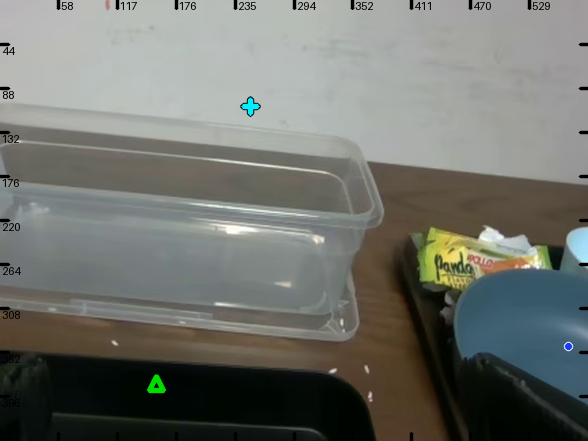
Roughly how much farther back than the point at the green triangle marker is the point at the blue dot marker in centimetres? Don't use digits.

Eleven centimetres.

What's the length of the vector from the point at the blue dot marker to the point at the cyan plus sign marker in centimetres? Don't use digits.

Forty-three centimetres.

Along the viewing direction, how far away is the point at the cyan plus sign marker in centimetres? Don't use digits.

Fifty-eight centimetres.

